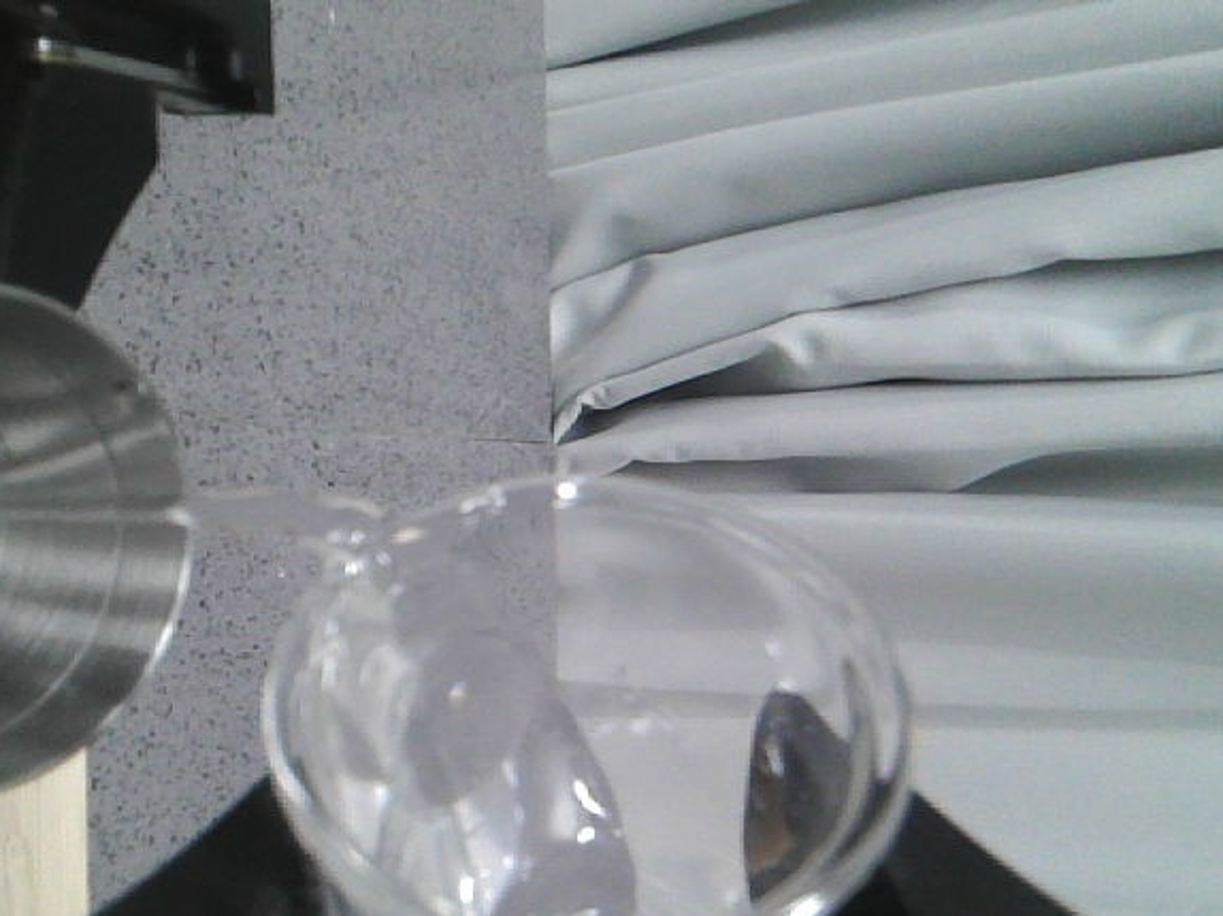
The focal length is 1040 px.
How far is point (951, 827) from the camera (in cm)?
8.7
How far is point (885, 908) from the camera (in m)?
0.08
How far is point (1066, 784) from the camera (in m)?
0.52
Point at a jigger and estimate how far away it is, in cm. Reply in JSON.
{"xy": [39, 544], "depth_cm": 11.2}
